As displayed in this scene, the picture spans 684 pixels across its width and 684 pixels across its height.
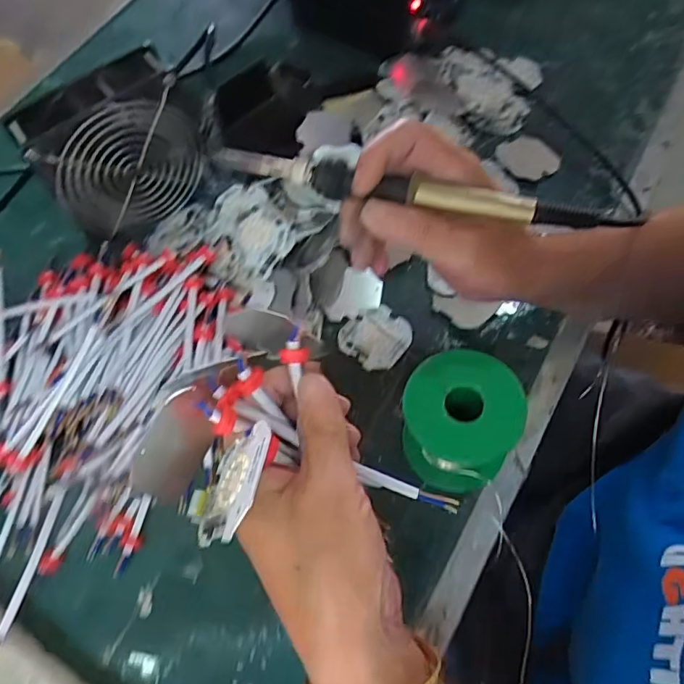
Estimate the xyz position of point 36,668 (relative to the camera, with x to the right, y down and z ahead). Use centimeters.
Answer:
(-17.2, 18.4, 30.5)

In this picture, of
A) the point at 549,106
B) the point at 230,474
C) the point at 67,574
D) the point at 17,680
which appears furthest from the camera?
the point at 549,106

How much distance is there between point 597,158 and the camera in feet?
1.539

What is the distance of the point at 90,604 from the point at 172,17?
1.900 feet

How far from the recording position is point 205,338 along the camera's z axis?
0.390 metres

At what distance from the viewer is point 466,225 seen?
0.279 metres

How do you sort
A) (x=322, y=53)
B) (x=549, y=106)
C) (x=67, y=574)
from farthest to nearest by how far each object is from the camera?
(x=322, y=53), (x=549, y=106), (x=67, y=574)

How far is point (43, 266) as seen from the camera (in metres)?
0.452

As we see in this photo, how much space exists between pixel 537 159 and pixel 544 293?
0.216 meters

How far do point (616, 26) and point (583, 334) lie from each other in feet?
1.163

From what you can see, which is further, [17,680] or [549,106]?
[549,106]

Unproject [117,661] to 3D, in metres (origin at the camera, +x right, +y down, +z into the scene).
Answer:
(-0.134, 0.191, 0.324)

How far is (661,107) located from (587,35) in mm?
101

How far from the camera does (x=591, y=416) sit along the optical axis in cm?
48.1

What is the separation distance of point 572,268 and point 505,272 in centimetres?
6.5

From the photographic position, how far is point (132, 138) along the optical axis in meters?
0.394

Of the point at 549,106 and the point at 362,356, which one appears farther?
the point at 549,106

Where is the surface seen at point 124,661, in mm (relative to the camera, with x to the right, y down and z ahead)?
(-130, 191, 324)

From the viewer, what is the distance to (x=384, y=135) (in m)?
0.269

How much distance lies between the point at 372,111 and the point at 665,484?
376 millimetres

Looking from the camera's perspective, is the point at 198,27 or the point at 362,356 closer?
the point at 362,356

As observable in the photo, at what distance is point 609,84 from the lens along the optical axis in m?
0.496

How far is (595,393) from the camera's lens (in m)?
0.484
